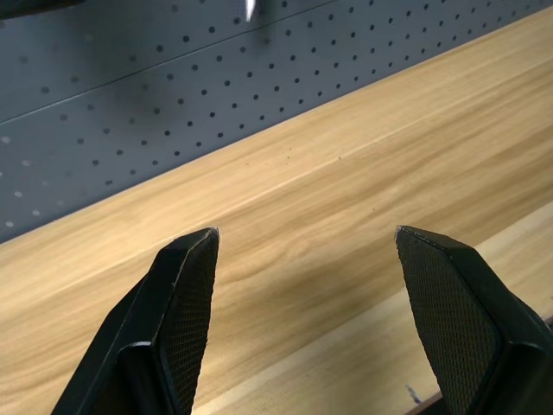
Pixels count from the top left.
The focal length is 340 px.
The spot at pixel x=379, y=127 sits 33.7 centimeters from the camera.
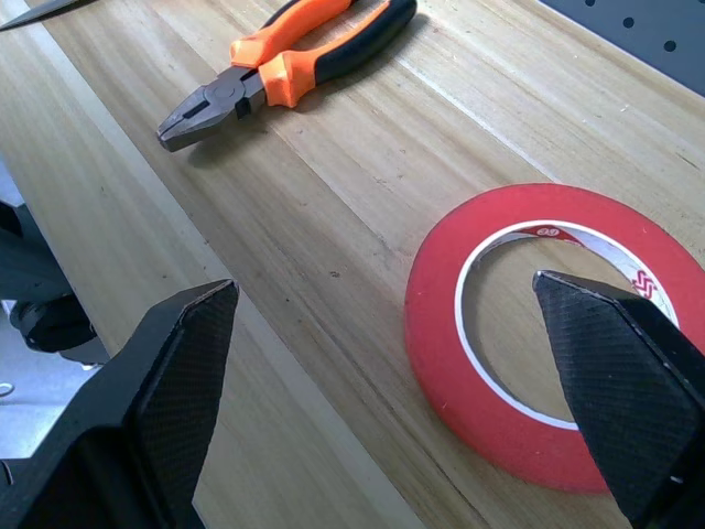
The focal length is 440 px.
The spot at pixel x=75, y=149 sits 20.9 centimeters from the camera.
